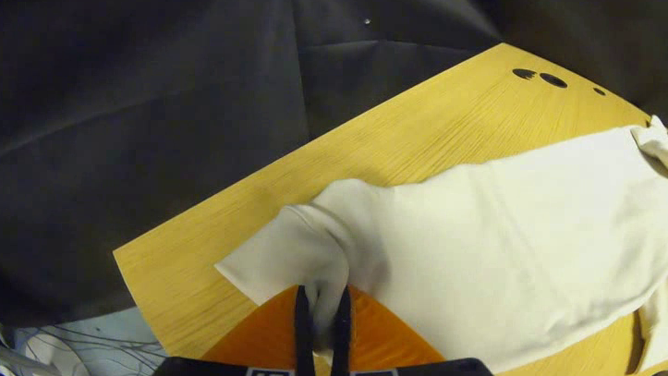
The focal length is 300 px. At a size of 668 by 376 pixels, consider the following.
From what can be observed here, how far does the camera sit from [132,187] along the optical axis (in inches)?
20.21

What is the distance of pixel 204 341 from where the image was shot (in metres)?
0.135

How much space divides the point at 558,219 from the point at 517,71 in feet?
1.101

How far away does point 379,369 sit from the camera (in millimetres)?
80

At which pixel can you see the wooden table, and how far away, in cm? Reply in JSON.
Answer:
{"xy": [420, 120], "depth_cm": 28.0}

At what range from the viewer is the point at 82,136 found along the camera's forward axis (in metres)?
0.393

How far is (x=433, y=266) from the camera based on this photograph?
167 millimetres

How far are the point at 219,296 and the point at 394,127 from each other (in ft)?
0.723

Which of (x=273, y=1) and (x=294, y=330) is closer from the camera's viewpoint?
(x=294, y=330)

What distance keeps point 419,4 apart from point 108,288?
1.111 meters

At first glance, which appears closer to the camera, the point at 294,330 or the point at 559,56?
the point at 294,330

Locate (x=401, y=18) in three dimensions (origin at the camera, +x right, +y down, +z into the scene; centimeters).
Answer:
(14.3, -39.3, 50.3)

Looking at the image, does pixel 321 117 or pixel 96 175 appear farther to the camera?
pixel 321 117

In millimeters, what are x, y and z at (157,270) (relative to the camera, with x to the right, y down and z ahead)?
(-116, 65, 165)

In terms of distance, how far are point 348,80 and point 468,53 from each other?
10.84 inches

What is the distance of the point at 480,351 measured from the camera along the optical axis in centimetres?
12.6

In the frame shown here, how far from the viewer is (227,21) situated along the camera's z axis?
1.440 ft

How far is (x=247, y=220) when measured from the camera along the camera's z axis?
0.649ft
